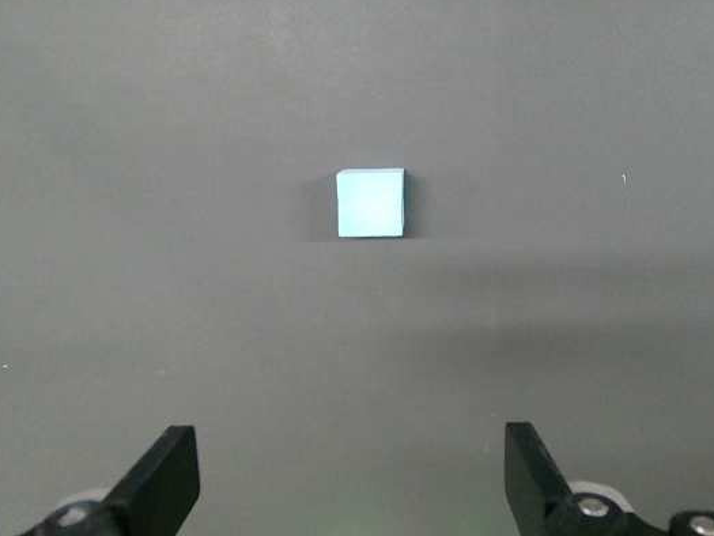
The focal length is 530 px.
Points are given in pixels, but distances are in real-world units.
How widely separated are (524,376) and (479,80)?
318 mm

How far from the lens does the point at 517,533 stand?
0.628m

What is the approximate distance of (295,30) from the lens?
1.676 feet

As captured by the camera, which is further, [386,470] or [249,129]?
[386,470]

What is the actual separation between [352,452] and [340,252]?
0.241 metres

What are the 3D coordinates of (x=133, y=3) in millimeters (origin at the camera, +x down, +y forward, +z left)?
(-259, 520, 218)

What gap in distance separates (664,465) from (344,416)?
1.222 ft

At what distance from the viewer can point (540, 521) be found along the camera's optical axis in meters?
0.115

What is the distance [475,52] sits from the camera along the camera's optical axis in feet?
1.633

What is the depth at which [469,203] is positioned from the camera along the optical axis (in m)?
0.535

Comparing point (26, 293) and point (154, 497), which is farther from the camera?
point (26, 293)

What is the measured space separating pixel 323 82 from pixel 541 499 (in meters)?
0.475

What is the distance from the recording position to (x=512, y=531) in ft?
2.062

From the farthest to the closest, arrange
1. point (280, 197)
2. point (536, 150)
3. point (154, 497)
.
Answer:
1. point (280, 197)
2. point (536, 150)
3. point (154, 497)

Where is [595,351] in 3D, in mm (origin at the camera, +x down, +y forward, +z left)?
(91, 561, -260)

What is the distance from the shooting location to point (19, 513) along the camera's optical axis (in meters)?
0.693

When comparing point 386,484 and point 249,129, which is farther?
point 386,484

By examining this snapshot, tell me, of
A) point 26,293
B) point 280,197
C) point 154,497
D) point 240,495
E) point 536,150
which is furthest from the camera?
point 240,495

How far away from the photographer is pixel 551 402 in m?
0.581

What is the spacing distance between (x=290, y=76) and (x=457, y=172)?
19.2 centimetres

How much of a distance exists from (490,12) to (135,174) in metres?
0.395

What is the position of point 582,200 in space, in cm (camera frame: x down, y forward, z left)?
(-6.9, 52.2, -23.0)

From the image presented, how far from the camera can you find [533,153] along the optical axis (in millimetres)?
515
